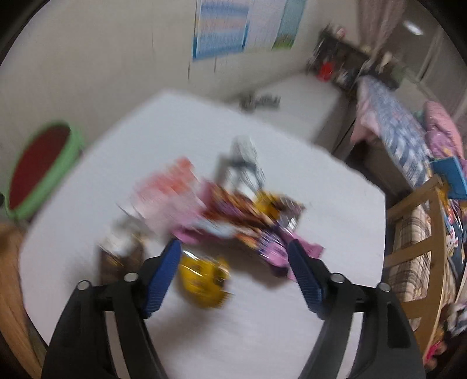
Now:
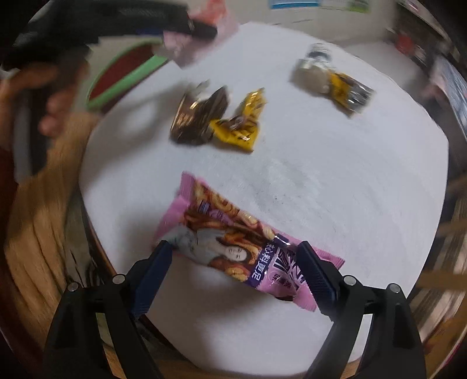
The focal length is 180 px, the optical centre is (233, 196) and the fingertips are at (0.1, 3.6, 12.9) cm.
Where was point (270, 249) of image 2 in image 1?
out of view
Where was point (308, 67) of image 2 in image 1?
[230, 192]
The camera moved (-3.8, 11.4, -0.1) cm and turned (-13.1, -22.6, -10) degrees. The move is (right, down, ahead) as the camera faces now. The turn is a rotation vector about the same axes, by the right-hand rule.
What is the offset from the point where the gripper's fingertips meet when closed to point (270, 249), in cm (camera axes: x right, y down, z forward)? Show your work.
Same point in image 1: out of view, so can't triangulate
Estimated depth ~ 14.2 cm
Right of the camera = (x - centre x) * depth / focal length = (270 - 233) * 14.2 / 180 = 2.9 cm
Down from the camera = (y - centre y) * depth / focal length = (249 - 196) * 14.2 / 180 = 4.2 cm
From the fingertips = (right, down, depth) - fingertips = (2.9, 4.2, 14.2) - (0.1, 3.6, 12.9) = (2.8, 0.6, 1.3) cm
Between the fingers? maybe
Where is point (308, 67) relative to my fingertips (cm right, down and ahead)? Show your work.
Same point in image 1: (230, 192)
Lens distortion: too large to triangulate
Estimated depth ~ 18.3 cm
Right of the camera ~ 10.1 cm
Down from the camera ~ -17.6 cm
From the fingertips = (right, down, depth) - fingertips = (10.1, -17.6, 18.3) - (0.1, 3.6, 12.9) = (10.0, -21.2, 5.4) cm
Between the fingers? no
